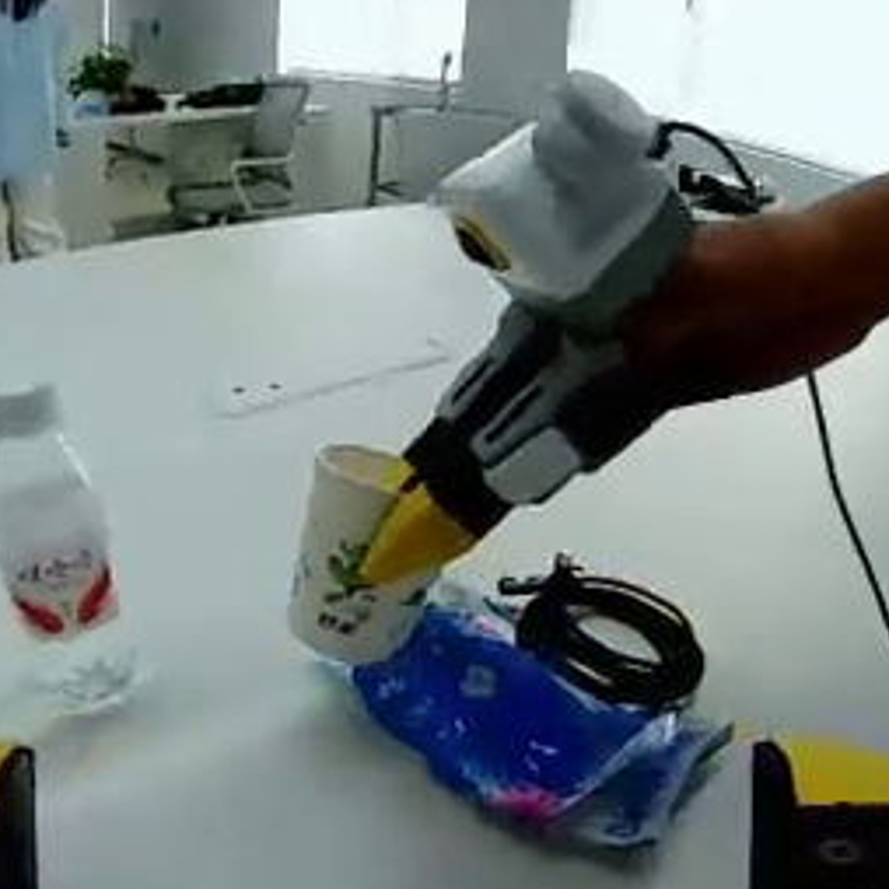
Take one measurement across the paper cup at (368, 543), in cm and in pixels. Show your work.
True span ≈ 9.1 cm
Endpoints: (348, 663), (384, 456)
Span in pixels = sqrt((384 - 348)^2 + (663 - 456)^2) = 210 px
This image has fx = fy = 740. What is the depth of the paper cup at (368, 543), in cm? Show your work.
Distance = focal length * true span / span in pixels = 740 * 9.1 / 210 = 32.1 cm
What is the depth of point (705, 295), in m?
0.242
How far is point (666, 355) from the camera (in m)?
0.247
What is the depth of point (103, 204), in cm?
315.9
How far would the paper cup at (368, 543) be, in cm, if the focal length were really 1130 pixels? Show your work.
Distance = focal length * true span / span in pixels = 1130 * 9.1 / 210 = 49.0 cm
